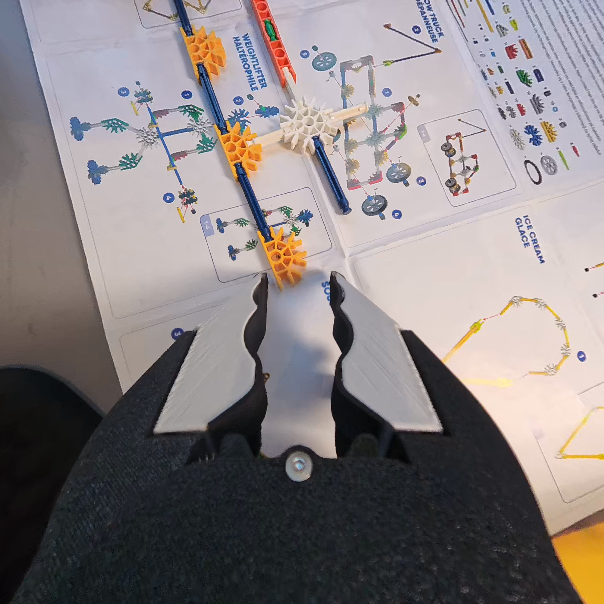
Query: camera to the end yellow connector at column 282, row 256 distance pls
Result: Roughly 153 mm.
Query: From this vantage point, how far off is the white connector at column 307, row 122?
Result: Roughly 171 mm.
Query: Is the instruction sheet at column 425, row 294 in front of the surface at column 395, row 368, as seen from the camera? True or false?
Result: False.
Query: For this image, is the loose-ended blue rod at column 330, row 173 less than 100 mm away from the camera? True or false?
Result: False.
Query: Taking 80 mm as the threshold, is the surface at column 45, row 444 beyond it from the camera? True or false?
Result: True.
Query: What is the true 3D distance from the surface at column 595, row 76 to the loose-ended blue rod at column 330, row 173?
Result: Roughly 235 mm.
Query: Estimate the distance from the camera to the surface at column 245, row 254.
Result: Roughly 158 mm.
